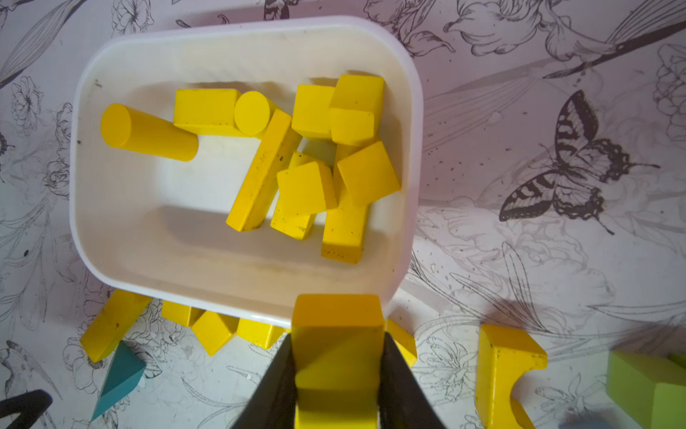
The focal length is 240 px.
Between the surface at 158,200 and the surface at 103,186, the object deeper in the scene is the surface at 158,200.
Between the surface at 541,78 and the surface at 76,412, the object deeper in the scene is the surface at 76,412.
The range from the camera to the surface at 269,221 is 21.1 centimeters.
Measured point to point, the surface at 158,200 and the surface at 541,78 are 32.9 centimeters apart.
The surface at 557,85 lies at roughly 16.2 centimeters from the camera.
